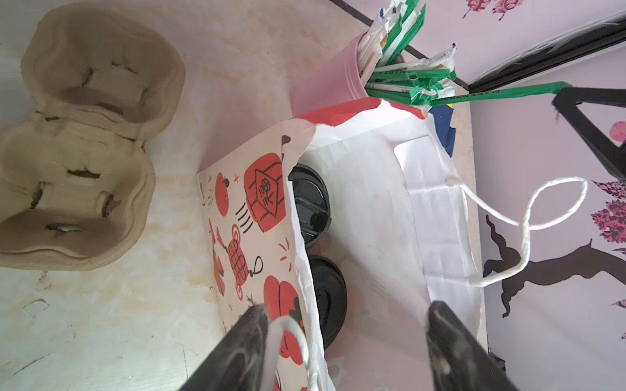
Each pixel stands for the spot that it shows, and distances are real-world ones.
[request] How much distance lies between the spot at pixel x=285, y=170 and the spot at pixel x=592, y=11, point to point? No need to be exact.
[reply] approximately 83 centimetres
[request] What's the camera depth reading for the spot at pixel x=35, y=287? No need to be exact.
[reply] approximately 28 centimetres
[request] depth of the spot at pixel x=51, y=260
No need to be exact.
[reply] approximately 23 centimetres
